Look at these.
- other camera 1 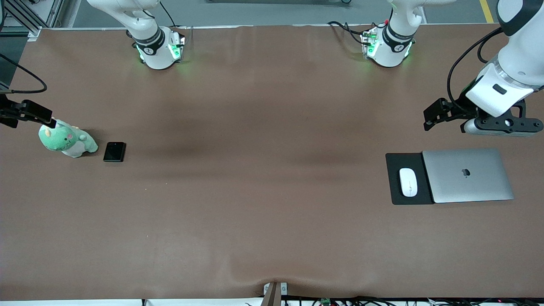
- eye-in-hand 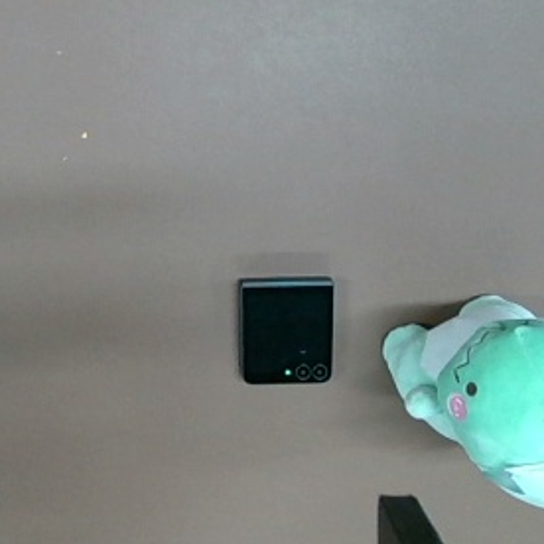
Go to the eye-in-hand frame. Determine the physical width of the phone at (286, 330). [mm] Roughly 71 millimeters.
